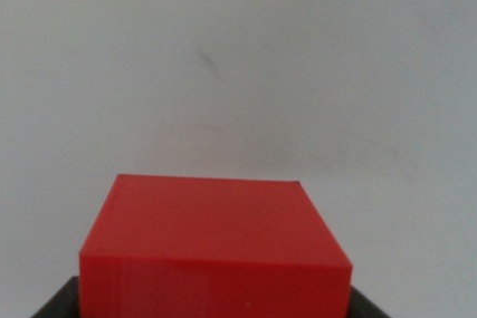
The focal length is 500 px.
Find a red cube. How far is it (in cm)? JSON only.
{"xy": [215, 265], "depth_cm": 9.3}
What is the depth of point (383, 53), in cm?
17.2
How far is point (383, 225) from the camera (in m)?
0.190
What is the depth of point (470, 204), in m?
0.189
